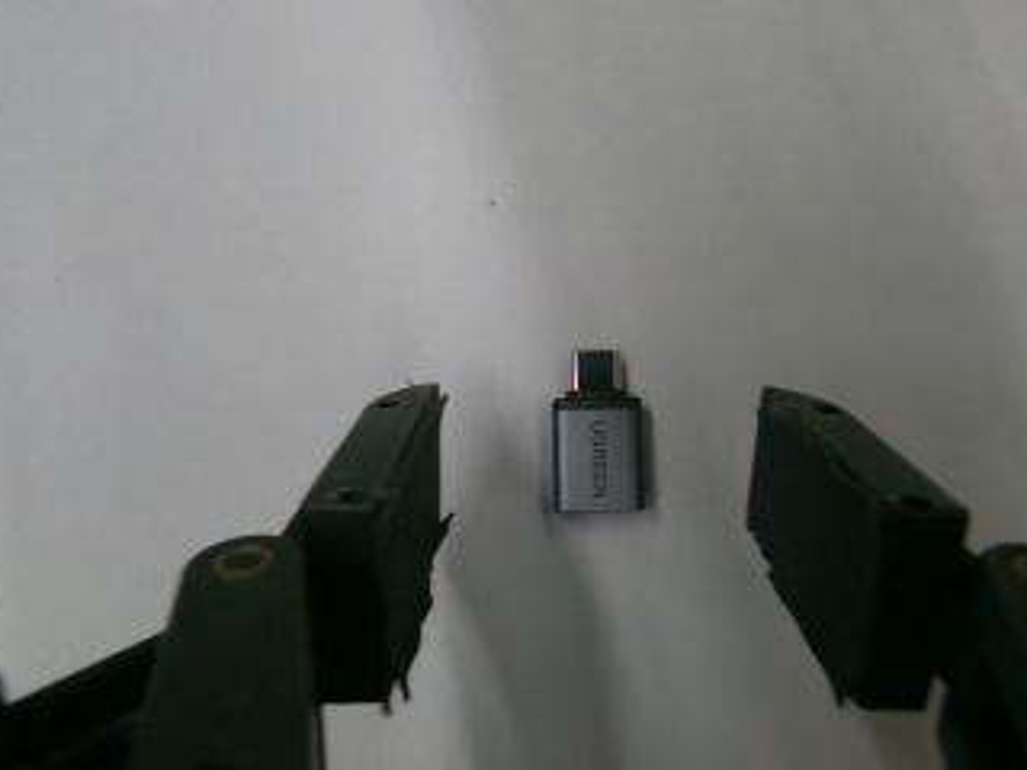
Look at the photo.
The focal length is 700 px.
[request] In the real world, how wide is the small adapter?
1. 2.2 inches
2. 0.5 inches
3. 1.1 inches
4. 4.3 inches
[reply] 2
[request] How far does the small adapter extend at its longest?
1. 0.5 inches
2. 2.2 inches
3. 4.5 inches
4. 1.0 inches
[reply] 4
[request] Need depth of the small adapter from the camera.
1. 1.3 inches
2. 8.0 inches
3. 2.4 inches
4. 4.4 inches
[reply] 4
